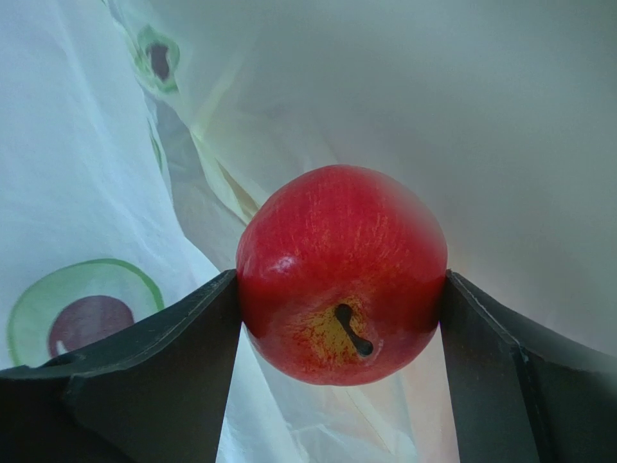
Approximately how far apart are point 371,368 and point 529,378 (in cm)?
6.5

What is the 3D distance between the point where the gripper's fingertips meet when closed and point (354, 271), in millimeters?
36

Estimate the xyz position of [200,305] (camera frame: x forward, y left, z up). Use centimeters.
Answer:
(10.7, 2.7, -1.9)

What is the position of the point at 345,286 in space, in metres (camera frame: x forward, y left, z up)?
(0.115, -0.010, -0.015)

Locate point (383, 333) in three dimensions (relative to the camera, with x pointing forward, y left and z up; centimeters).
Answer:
(12.1, -2.2, -3.0)

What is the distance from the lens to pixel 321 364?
12.5 centimetres

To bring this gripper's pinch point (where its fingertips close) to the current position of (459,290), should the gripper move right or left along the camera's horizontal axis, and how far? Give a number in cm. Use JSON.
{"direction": "right", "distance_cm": 3.2}

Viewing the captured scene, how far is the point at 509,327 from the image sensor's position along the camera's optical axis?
0.085 m

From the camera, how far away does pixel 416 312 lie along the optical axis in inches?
4.77

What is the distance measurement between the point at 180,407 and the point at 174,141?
29.1 cm

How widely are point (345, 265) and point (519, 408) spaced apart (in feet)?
0.182

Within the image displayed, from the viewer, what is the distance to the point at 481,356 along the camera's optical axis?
3.50 inches

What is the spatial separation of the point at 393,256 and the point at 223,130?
251mm

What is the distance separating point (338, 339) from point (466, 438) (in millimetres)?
43

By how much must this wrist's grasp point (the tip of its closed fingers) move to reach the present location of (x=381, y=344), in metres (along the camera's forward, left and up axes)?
(-0.027, -0.012, -0.017)

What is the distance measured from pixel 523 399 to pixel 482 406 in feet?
0.077

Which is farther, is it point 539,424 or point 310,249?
point 310,249

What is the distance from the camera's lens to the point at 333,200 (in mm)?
120

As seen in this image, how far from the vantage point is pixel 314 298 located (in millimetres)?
116

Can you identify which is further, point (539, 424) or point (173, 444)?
point (173, 444)

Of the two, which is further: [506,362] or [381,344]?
[381,344]

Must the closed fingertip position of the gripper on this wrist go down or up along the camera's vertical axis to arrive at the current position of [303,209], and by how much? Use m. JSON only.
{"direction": "up", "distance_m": 0.023}

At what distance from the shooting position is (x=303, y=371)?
5.04 inches

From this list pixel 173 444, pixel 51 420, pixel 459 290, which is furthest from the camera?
pixel 459 290

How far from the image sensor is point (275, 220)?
123 mm

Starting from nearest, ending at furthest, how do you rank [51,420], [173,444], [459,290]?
1. [51,420]
2. [173,444]
3. [459,290]

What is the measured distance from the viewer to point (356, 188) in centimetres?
12.4
